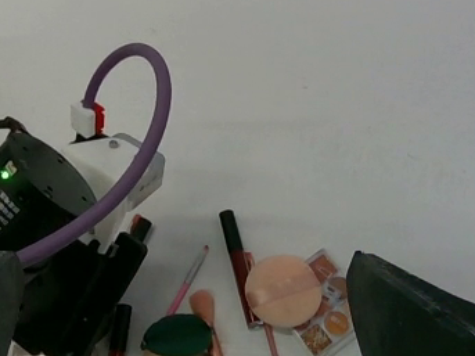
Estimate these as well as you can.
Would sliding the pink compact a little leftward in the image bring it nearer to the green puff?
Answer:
yes
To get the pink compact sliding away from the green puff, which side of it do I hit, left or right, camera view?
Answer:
left
